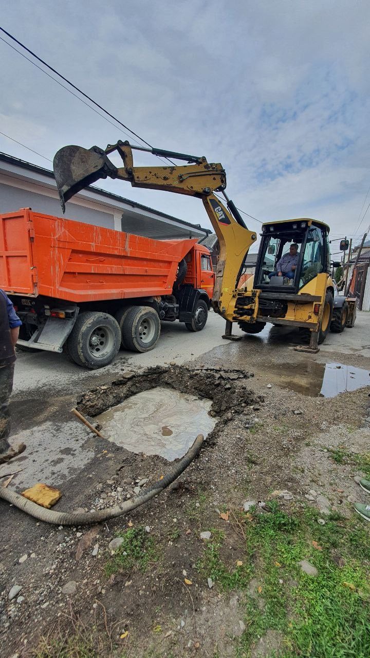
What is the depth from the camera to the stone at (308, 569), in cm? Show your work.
Opposite edges: (299, 561), (317, 575)
True span across the view ≈ 12.5 cm
Span in pixels = sqrt((317 - 299)^2 + (575 - 561)^2) = 23 px
Focal length ≈ 280 px
Distance = focal length * true span / span in pixels = 280 * 12.5 / 23 = 152.2 cm
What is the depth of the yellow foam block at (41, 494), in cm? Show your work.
Opposite edges: (26, 489), (57, 503)
True span across the view ≈ 25.6 cm
Span in pixels = sqrt((57 - 26)^2 + (503 - 489)^2) = 34 px
Distance = focal length * true span / span in pixels = 280 * 25.6 / 34 = 210.8 cm
